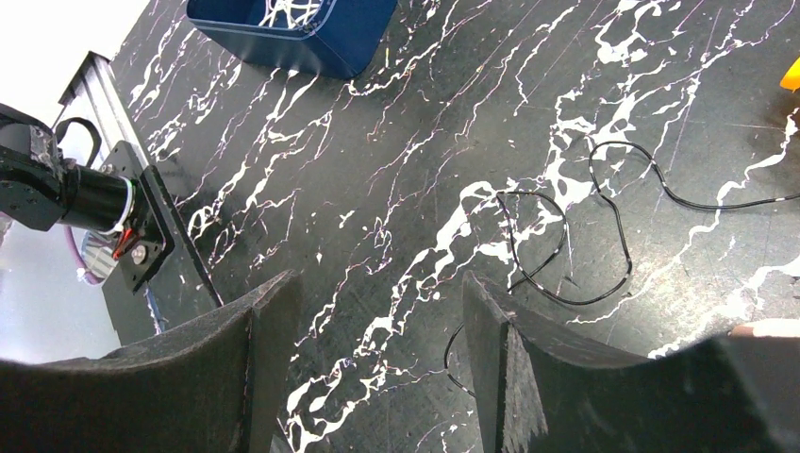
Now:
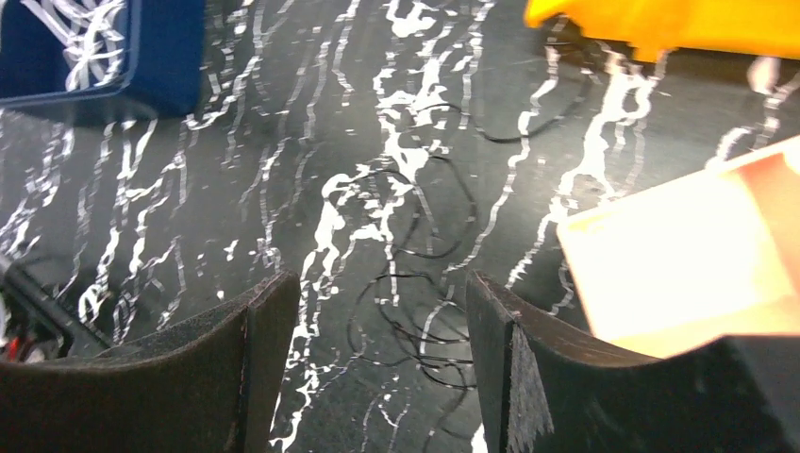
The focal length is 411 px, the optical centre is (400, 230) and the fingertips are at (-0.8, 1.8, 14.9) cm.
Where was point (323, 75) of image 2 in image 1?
[500, 79]
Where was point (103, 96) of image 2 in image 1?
[287, 39]
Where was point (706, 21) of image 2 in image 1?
out of view
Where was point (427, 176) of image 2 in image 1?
[582, 214]
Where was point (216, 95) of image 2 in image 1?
[385, 69]
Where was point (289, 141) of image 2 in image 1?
[441, 132]
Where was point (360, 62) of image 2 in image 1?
[547, 77]
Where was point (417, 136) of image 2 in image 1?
[586, 169]
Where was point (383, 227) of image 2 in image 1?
[513, 251]
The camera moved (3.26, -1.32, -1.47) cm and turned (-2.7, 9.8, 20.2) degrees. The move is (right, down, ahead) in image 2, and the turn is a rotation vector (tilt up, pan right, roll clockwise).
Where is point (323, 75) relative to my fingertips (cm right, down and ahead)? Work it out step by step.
Same point in image 1: (500, 79)
Lens distortion: small
Without the rotation = (500, 79) rotated by (2.7, -9.8, -20.2) degrees = (369, 46)
Disparity in x = 369 - 323 = 46 px
Pixels from centre = 369 - 400 = -31 px
Depth = (focal length × move right - pixels from centre × move ahead) / disparity = (411 × 3.26 - (-31) × (-1.47)) / 46 = (1339.86 - 45.57) / 46 = 1294.29 / 46 = 28.1 cm
Right of the camera = (x - centre x) × depth / focal length = (323 - 400) × 28.1 / 411 = -5.3 cm
Down from the camera = (y - centre y) × depth / focal length = (75 - 230) × 28.1 / 411 = -10.6 cm
From the fingertips = (right, down, depth) - fingertips = (-5.3, -10.6, 28.1) - (-0.8, 1.8, 14.9) = (-4.5, -12.4, 13.2) cm
Between the fingers? no
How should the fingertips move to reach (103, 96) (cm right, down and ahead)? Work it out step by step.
Same point in image 1: (287, 39)
Lens distortion: small, but there's too little parallax to triangulate reliably
Estimated depth ≈ 28.2 cm
Right of the camera ≈ -20.7 cm
Down from the camera ≈ -9.3 cm
From the fingertips = (right, down, depth) - fingertips = (-20.7, -9.3, 28.2) - (-0.8, 1.8, 14.9) = (-19.9, -11.1, 13.3) cm
Between the fingers? no
